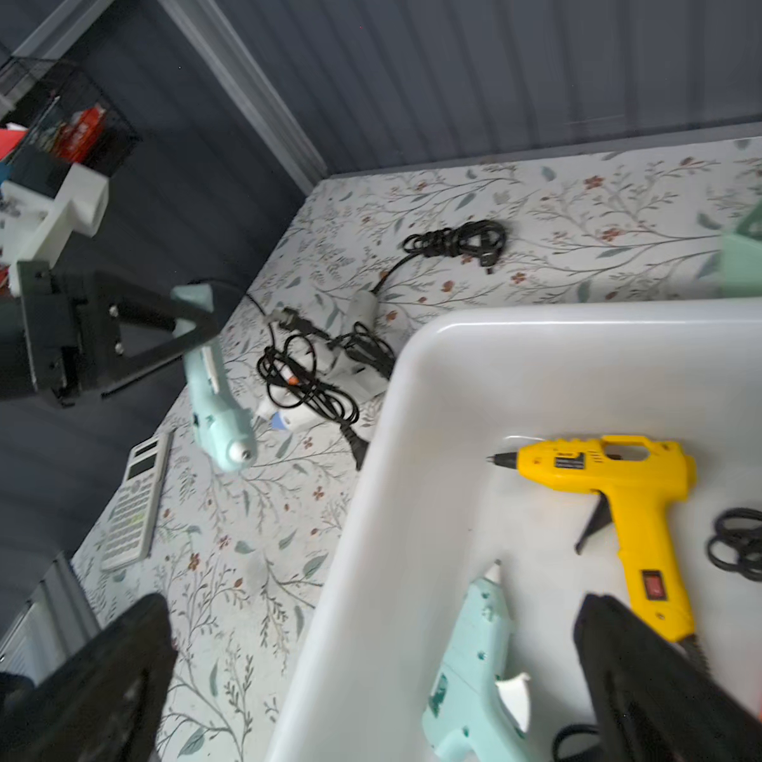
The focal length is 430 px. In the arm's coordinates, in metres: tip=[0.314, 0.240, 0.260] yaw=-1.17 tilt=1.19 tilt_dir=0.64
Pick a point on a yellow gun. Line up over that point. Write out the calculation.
Yellow gun: at (621, 475)
Spot straight below the gripper: (583, 689)
Offset right in the picture ≈ 0.057 m
Offset up in the picture ≈ 0.105 m
Picture right, in the arm's axes = (cos(yaw), sin(yaw)) = (cos(-1.17), sin(-1.17)) = (0.390, -0.921)
Picture up, in the arm's axes = (-sin(yaw), cos(yaw)) = (0.921, 0.390)
Move = offset right * picture right + offset up * picture up = 0.057 * (0.390, -0.921) + 0.105 * (0.921, 0.390) = (0.119, -0.012) m
New position = tip + move = (0.314, 0.240) + (0.119, -0.012) = (0.433, 0.228) m
Distance to move = sqrt(0.119^2 + (-0.012)^2) = 0.120 m
Already lined up (within 0.02 m)? 0.120 >= 0.02, so no
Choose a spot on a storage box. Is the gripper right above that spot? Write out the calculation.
Storage box: at (583, 315)
Spot straight below the gripper: (583, 689)
Offset right in the picture ≈ 0.064 m
Offset up in the picture ≈ 0.157 m
Picture right, in the arm's axes = (cos(yaw), sin(yaw)) = (cos(-1.17), sin(-1.17)) = (0.390, -0.921)
Picture up, in the arm's axes = (-sin(yaw), cos(yaw)) = (0.921, 0.390)
Move = offset right * picture right + offset up * picture up = 0.064 * (0.390, -0.921) + 0.157 * (0.921, 0.390) = (0.170, 0.002) m
New position = tip + move = (0.314, 0.240) + (0.170, 0.002) = (0.484, 0.242) m
Distance to move = sqrt(0.170^2 + 0.002^2) = 0.170 m
Lined up (within 0.02 m)? 0.170 >= 0.02, so no
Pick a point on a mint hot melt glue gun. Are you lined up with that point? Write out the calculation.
Mint hot melt glue gun: at (214, 402)
Spot straight below the gripper: (583, 689)
Offset right in the picture ≈ -0.159 m
Offset up in the picture ≈ 0.138 m
Picture right, in the arm's axes = (cos(yaw), sin(yaw)) = (cos(-1.17), sin(-1.17)) = (0.390, -0.921)
Picture up, in the arm's axes = (-sin(yaw), cos(yaw)) = (0.921, 0.390)
Move = offset right * picture right + offset up * picture up = -0.159 * (0.390, -0.921) + 0.138 * (0.921, 0.390) = (0.065, 0.200) m
New position = tip + move = (0.314, 0.240) + (0.065, 0.200) = (0.379, 0.440) m
Distance to move = sqrt(0.065^2 + 0.200^2) = 0.210 m
Lined up (within 0.02 m)? 0.210 >= 0.02, so no
